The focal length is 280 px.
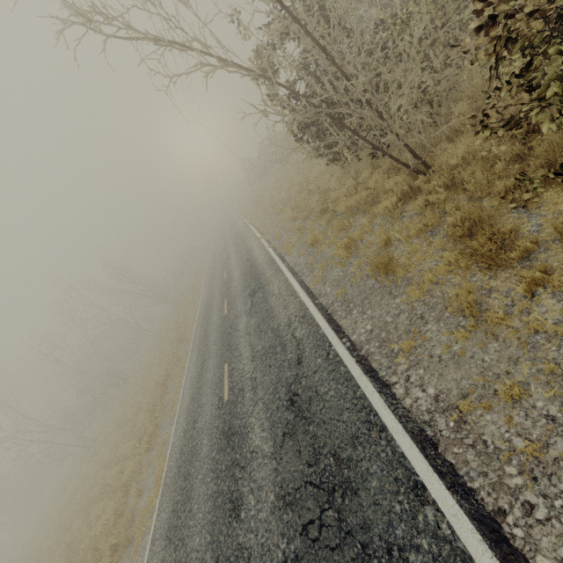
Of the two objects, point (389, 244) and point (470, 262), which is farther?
point (389, 244)

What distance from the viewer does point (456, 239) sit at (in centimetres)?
482

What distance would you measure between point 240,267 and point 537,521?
1537 cm

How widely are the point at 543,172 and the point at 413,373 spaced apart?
3.51m

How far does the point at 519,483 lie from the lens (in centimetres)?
259

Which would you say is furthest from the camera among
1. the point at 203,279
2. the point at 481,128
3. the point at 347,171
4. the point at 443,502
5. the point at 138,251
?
the point at 138,251

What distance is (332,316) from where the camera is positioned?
6.50m

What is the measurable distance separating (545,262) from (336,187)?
8.16 m

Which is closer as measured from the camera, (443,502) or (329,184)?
(443,502)

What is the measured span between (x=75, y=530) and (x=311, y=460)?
16133 mm

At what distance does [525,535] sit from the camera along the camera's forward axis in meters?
2.37

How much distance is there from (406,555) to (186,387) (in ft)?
36.3

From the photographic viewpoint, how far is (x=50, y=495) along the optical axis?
28.5 meters

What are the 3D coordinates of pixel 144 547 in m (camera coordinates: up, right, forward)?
(-7.19, -3.70, 7.61)

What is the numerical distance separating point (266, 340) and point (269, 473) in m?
3.64

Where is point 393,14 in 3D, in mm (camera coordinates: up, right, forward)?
(6813, 2862, 7184)

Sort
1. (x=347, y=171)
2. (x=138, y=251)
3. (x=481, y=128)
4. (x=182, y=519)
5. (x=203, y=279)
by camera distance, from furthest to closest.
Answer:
(x=138, y=251) → (x=203, y=279) → (x=347, y=171) → (x=182, y=519) → (x=481, y=128)

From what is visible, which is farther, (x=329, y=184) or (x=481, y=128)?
(x=329, y=184)

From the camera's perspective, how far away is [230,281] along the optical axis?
55.1 ft

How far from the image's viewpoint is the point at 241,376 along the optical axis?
26.5ft

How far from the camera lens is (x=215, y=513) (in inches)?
217

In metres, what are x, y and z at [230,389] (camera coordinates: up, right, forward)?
(-3.14, -1.50, 8.20)

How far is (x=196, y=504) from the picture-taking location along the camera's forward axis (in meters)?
6.24
